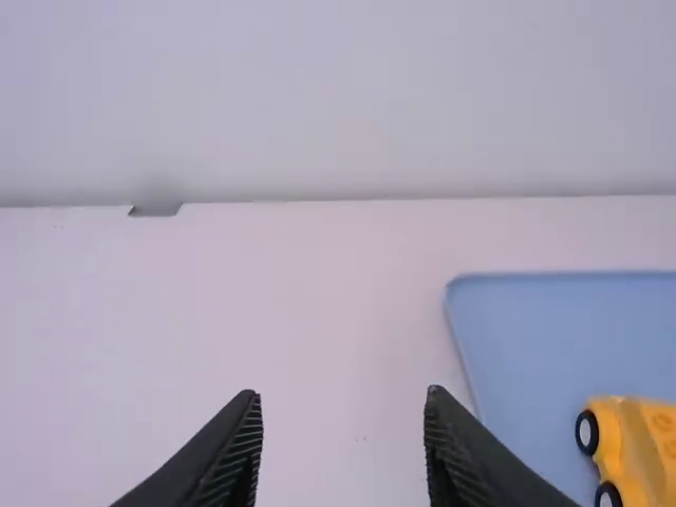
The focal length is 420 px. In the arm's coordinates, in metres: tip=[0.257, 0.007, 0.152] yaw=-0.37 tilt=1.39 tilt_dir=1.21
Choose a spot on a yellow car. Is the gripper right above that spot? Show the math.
Yellow car: pixel (627, 433)
Spot straight below the gripper: below the image
Offset right in the image ≈ 0.176 m
Offset up in the image ≈ 0.086 m
Image right, in the arm's axes = (cos(yaw), sin(yaw)) = (cos(-0.37), sin(-0.37)) = (0.932, -0.362)
Image up, in the arm's axes = (-sin(yaw), cos(yaw)) = (0.362, 0.932)
Move = offset right × image right + offset up × image up = 0.176 × (0.932, -0.362) + 0.086 × (0.362, 0.932) = (0.195, 0.016) m
Goal = tip + move = (0.257, 0.007) + (0.195, 0.016) = (0.452, 0.023) m
Distance to move = √(0.195² + 0.016²) = 0.196 m
Lined up (within 0.02 m)? 0.196 ≥ 0.02, so no
